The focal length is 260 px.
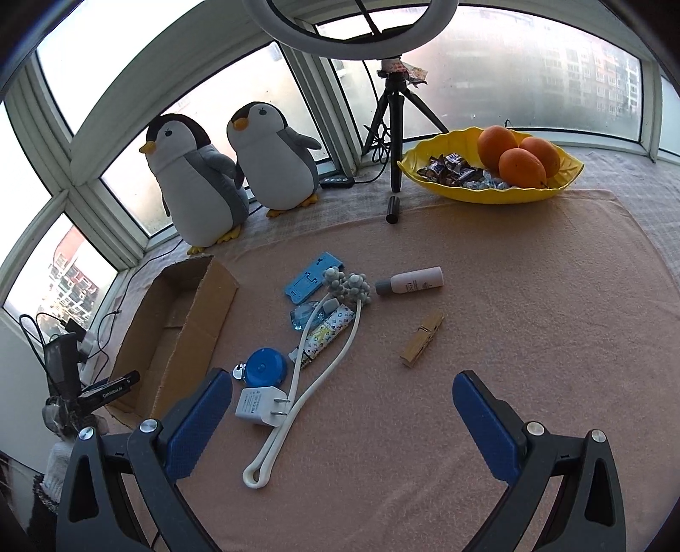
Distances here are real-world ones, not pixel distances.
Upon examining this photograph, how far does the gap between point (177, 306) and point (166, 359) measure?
0.344 ft

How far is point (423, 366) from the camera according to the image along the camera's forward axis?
22.5cm

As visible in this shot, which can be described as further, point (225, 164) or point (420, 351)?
point (225, 164)

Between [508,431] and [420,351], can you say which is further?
[420,351]

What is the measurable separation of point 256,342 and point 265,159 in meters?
0.295

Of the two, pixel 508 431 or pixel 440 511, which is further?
pixel 440 511

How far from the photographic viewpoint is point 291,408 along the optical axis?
231 millimetres

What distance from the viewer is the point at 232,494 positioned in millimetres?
197

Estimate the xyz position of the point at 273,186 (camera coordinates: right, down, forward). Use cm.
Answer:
(-11.8, -19.1, 41.9)

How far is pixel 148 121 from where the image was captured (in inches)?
14.38

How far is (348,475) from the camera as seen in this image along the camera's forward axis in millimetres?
187

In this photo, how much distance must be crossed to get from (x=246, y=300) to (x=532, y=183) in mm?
433

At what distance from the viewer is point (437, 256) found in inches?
11.52

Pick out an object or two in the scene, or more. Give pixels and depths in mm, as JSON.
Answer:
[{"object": "pink towel", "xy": [510, 297], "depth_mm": 230}]

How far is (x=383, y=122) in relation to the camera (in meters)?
0.372

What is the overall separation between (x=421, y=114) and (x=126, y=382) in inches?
26.01

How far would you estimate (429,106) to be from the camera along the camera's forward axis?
0.391 m

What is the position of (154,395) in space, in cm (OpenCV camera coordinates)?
(-28.2, 15.2, 30.4)
